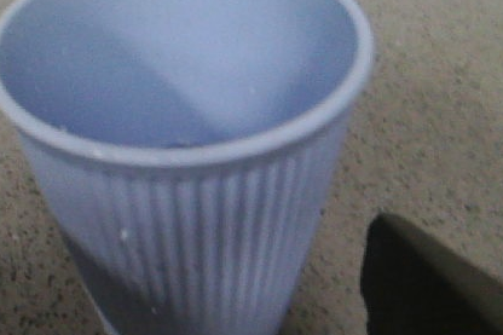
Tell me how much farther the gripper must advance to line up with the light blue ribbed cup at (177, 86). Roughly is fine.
In the pointing direction, the distance still to close between the jaws and the light blue ribbed cup at (177, 86) is 7 centimetres.

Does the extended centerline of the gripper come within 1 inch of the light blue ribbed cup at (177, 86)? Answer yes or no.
yes

